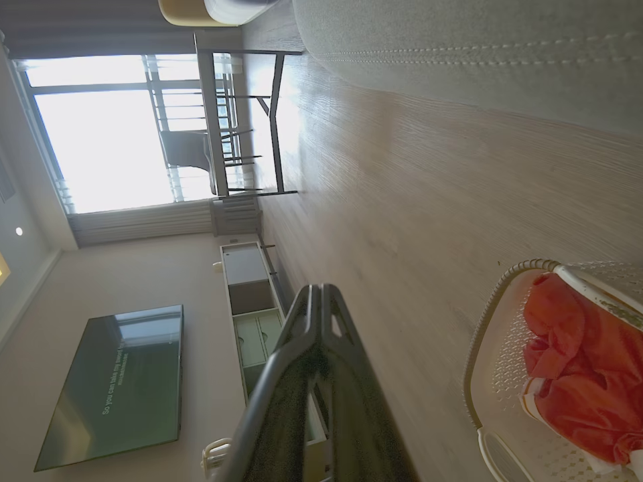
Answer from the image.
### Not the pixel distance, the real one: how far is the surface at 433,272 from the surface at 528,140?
Around 37.0cm, point to point.

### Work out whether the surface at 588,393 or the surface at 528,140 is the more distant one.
The surface at 528,140 is the more distant one.

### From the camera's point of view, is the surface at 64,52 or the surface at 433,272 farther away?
That would be the surface at 64,52.

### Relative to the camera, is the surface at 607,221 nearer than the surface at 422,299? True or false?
true

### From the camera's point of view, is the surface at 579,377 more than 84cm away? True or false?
false

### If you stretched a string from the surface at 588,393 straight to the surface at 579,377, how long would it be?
roughly 1.9cm

